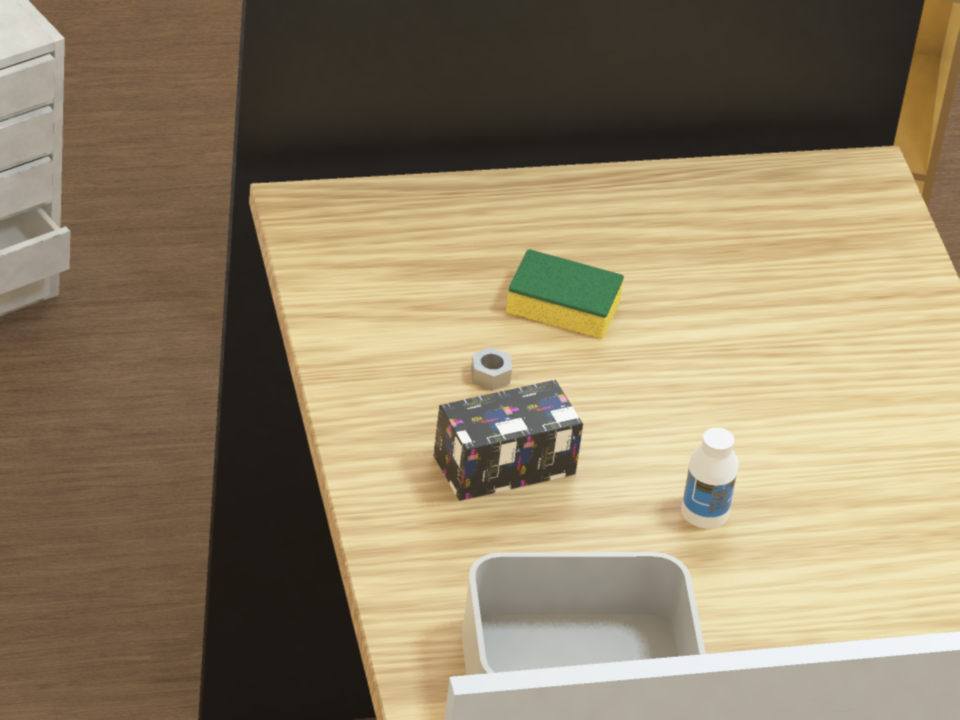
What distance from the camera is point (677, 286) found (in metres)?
3.872

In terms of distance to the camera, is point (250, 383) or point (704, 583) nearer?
point (704, 583)

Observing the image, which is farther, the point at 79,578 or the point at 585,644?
the point at 79,578

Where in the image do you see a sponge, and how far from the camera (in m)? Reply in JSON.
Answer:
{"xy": [564, 293], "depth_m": 3.792}

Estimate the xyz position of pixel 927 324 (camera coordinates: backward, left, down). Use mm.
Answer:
(-3863, -471, -37)

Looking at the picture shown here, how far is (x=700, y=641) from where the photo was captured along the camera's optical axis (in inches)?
132.85

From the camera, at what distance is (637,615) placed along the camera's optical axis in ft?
11.486

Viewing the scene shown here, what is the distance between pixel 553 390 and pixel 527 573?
0.247 m

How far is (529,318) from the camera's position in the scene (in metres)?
3.808

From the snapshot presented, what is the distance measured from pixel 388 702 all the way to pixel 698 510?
1.299 feet

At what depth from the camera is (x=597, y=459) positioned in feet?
12.014

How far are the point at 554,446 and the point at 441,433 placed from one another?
11.2cm

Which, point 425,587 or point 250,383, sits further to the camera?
point 250,383

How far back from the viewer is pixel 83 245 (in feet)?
17.183

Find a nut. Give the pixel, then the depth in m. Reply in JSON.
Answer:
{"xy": [488, 363], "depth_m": 3.743}

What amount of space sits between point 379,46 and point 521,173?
0.222m

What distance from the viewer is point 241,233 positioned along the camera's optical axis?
13.217 feet

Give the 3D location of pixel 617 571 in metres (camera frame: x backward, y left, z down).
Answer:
(-3.461, -0.130, 0.199)

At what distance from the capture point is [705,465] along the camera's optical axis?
355.7cm
